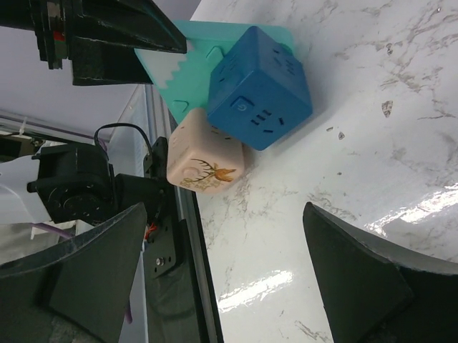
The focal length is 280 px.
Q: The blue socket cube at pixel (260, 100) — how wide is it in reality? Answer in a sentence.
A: That'd be about 80 mm.
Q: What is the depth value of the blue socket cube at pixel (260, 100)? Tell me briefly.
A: Roughly 191 mm from the viewpoint.
